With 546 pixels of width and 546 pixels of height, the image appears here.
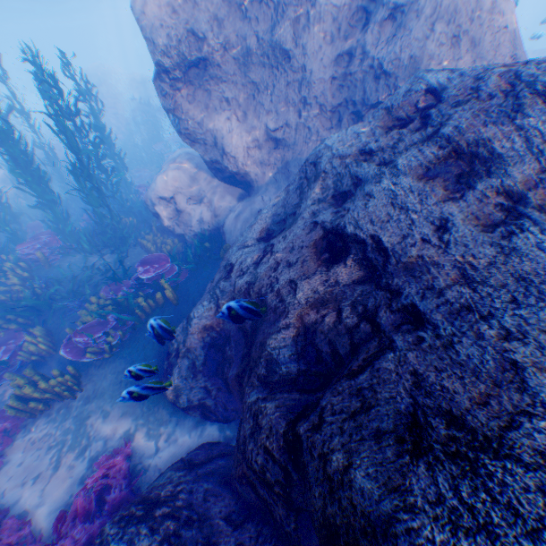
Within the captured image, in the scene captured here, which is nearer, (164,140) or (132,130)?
(164,140)

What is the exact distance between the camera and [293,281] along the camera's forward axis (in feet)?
14.8

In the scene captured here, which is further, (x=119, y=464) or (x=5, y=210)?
(x=5, y=210)

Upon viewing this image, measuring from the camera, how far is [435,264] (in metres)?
3.21

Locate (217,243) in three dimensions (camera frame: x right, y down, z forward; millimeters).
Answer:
(-1721, -902, 8904)

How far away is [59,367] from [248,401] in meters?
6.42

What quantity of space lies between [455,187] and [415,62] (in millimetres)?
4630

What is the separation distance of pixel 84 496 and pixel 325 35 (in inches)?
427

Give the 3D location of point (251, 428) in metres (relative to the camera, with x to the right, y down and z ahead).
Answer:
(-0.27, 1.94, 3.57)

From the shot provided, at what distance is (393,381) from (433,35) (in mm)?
7491

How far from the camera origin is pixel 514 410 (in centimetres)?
189

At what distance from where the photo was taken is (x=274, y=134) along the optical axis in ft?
28.2

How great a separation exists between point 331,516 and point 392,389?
1.09 metres

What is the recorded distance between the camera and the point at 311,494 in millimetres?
2575

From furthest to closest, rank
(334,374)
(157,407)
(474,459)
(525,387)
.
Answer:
(157,407) > (334,374) > (525,387) > (474,459)

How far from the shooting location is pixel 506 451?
5.57 feet

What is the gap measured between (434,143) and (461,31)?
4.52 m

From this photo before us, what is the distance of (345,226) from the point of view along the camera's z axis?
429 cm

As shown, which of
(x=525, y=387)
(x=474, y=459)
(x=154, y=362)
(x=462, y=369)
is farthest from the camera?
(x=154, y=362)

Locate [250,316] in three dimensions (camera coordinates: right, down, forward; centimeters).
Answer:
(-37, 71, 469)

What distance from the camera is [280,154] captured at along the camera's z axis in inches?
346

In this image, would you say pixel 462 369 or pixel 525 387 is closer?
pixel 525 387

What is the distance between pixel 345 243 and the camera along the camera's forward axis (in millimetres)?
4214
